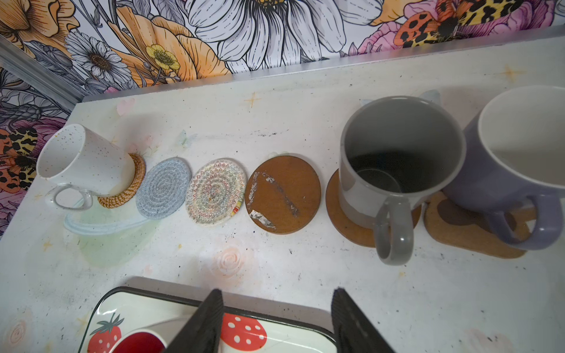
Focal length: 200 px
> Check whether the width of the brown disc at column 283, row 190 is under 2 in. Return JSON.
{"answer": false}
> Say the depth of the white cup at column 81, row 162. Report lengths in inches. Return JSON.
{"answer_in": 11.2}
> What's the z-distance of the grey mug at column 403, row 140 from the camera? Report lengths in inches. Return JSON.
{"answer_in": 7.4}
